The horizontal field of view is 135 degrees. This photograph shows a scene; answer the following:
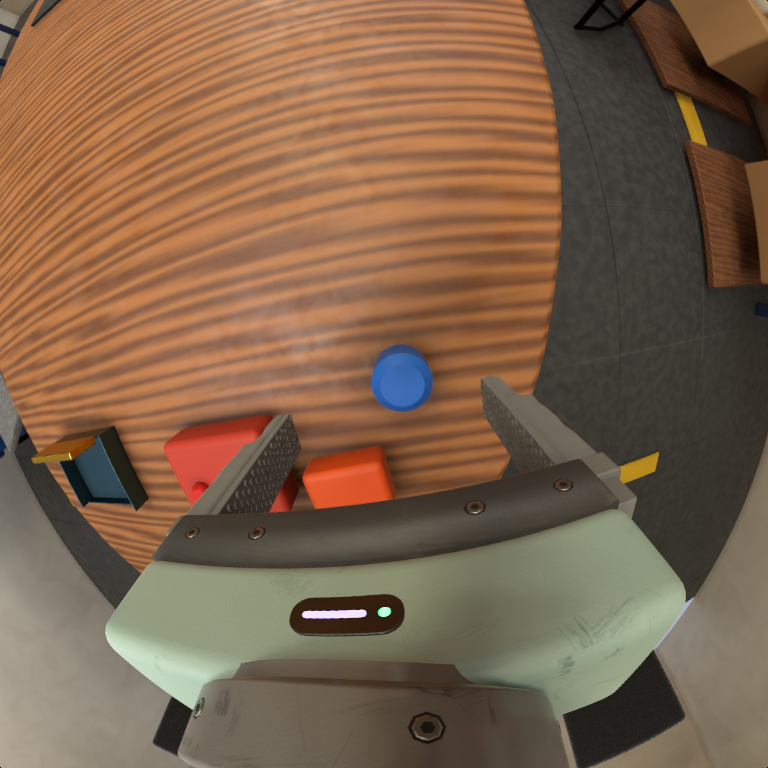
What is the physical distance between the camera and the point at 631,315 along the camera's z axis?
1.039m

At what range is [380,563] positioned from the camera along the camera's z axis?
0.180 feet

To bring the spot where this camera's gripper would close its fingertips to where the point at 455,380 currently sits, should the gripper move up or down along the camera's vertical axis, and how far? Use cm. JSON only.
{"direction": "up", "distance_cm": 2.2}

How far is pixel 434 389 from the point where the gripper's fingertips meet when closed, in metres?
0.161

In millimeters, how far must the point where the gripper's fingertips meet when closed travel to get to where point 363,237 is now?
193

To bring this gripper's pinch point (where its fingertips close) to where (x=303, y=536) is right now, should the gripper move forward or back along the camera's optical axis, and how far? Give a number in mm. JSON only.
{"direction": "back", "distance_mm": 120}

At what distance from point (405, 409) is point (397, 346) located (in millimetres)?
63

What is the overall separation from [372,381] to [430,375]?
0.052 meters

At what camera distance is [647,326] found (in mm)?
1047

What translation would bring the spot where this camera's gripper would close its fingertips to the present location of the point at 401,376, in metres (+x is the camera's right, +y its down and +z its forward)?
(0.013, -0.025, 0.100)

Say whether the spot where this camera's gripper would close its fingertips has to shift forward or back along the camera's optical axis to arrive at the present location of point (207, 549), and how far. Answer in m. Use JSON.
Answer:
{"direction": "back", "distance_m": 0.122}

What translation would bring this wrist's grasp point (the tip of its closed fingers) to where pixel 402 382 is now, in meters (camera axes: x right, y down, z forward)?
(0.014, -0.019, 0.101)

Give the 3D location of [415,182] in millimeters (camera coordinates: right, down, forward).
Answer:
(30, -195, 274)

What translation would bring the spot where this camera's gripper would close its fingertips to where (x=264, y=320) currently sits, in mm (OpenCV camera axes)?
(-126, -84, 135)

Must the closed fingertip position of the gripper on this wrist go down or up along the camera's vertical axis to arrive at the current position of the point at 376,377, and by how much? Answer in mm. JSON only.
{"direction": "up", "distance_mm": 24}

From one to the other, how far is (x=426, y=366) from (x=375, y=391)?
0.051 m

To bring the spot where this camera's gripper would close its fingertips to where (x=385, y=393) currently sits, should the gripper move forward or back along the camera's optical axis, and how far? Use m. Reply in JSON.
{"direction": "forward", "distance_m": 0.105}

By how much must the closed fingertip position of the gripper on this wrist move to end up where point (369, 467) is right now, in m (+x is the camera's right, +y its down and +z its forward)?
(-0.016, 0.066, 0.137)

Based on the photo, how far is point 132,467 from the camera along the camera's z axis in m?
0.387

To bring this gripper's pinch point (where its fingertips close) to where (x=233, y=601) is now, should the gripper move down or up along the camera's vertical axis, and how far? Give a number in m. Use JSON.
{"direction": "down", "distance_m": 0.022}
